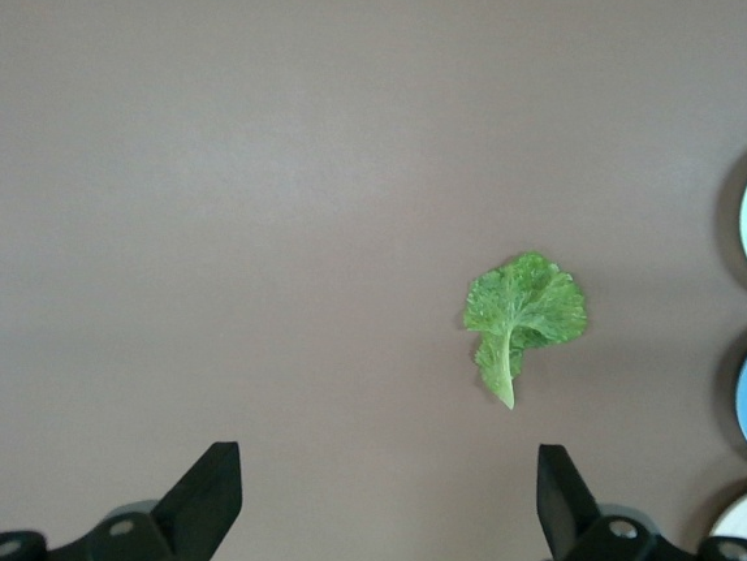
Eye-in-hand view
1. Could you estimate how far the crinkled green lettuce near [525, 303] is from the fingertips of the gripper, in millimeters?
416 mm
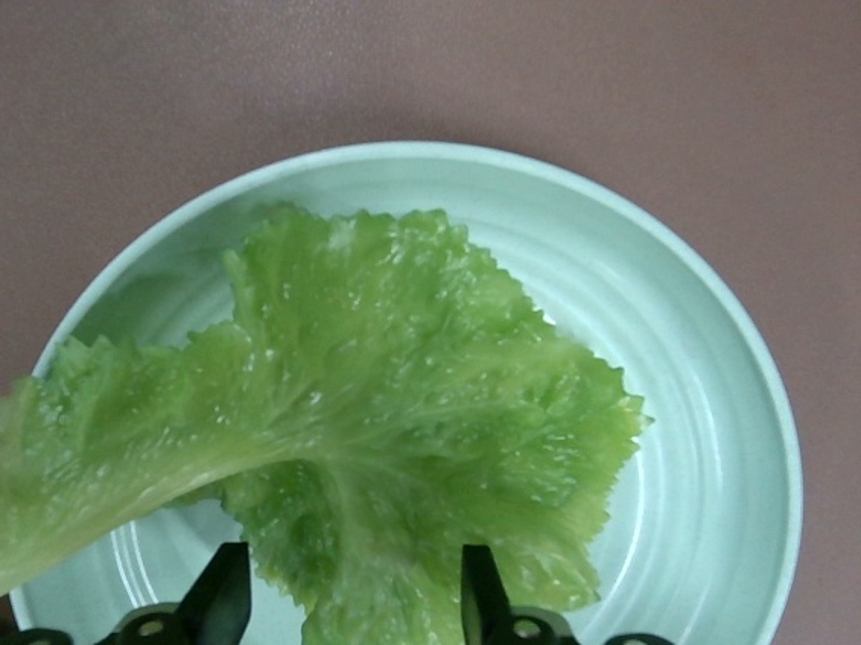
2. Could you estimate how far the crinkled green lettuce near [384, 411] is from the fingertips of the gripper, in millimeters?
62 mm
